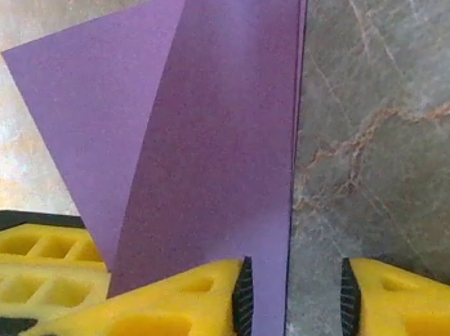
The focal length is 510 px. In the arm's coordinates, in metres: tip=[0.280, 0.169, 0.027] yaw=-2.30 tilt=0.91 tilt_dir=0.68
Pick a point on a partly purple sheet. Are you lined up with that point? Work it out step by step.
Partly purple sheet: at (190, 101)
Going straight down, the gripper lands at: (346, 257)
Offset right in the image ≈ -0.029 m
Offset up in the image ≈ 0.029 m
Image right, in the arm's axes = (cos(yaw), sin(yaw)) = (cos(-2.30), sin(-2.30)) = (-0.666, -0.746)
Image up, in the arm's axes = (-sin(yaw), cos(yaw)) = (0.746, -0.666)
Move = offset right × image right + offset up × image up = -0.029 × (-0.666, -0.746) + 0.029 × (0.746, -0.666) = (0.041, 0.002) m
Goal = tip + move = (0.280, 0.169) + (0.041, 0.002) = (0.321, 0.171) m
Length of the move = √(0.041² + 0.002²) = 0.041 m
Lined up (within 0.02 m)? 0.041 ≥ 0.02, so no
